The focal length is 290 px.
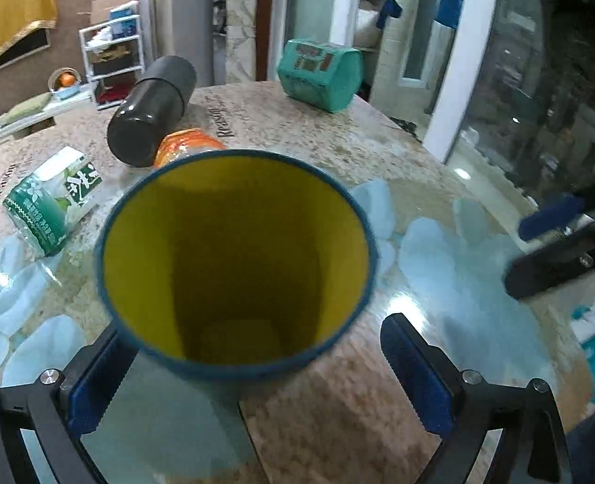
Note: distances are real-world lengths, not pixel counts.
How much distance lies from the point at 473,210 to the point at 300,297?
267mm

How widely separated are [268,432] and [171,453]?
56mm

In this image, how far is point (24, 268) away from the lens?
0.161 meters

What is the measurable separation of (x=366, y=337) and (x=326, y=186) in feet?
0.408

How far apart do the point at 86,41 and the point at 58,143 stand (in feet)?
4.323

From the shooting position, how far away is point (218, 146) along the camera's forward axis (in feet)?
0.626

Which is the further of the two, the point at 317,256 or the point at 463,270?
the point at 463,270

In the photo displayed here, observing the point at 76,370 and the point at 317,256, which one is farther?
the point at 317,256

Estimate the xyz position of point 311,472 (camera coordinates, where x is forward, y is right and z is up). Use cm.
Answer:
(12.0, 1.2, -12.6)

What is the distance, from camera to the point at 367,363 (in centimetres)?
16.8

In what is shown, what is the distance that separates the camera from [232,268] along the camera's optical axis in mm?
134

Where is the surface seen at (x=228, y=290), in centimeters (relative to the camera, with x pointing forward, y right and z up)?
(14.7, -3.6, -2.6)

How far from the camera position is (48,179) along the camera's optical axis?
0.499 ft

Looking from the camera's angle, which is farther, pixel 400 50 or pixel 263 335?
pixel 400 50

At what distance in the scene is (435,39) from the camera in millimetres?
1776

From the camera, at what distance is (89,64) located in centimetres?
98.8

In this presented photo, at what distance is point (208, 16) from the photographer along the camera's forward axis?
1169 mm
